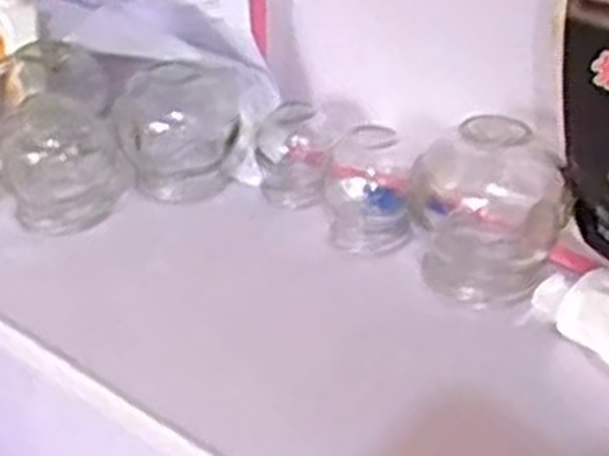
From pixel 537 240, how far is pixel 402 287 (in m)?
0.086

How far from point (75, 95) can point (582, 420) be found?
0.426 metres

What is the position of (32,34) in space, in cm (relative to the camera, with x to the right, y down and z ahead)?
(-18.8, -13.5, 71.1)

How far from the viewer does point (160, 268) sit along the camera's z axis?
0.615 m

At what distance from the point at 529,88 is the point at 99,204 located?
0.289 m

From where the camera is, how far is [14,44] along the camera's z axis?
27.96 inches

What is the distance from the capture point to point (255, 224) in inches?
25.75

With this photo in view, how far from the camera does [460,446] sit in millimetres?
479

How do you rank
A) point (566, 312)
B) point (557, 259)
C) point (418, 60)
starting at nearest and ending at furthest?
1. point (566, 312)
2. point (557, 259)
3. point (418, 60)

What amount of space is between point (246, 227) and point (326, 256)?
6.1cm

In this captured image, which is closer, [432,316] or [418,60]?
[432,316]

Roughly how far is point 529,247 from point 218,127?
0.844ft

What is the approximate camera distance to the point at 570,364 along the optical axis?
20.96 inches

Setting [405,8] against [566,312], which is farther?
[405,8]

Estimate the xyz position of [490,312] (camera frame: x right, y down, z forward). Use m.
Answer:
(0.103, 0.047, 0.563)

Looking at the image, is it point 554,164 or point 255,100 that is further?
point 255,100

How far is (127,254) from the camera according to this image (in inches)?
24.76

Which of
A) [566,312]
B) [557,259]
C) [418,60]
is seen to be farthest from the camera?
[418,60]

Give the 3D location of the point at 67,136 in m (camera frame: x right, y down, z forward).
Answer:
(-0.145, -0.056, 0.629)

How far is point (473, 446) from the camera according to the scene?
481mm

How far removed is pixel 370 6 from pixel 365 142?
11.7cm

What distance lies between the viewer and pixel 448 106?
2.240ft

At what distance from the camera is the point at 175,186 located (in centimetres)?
68.0
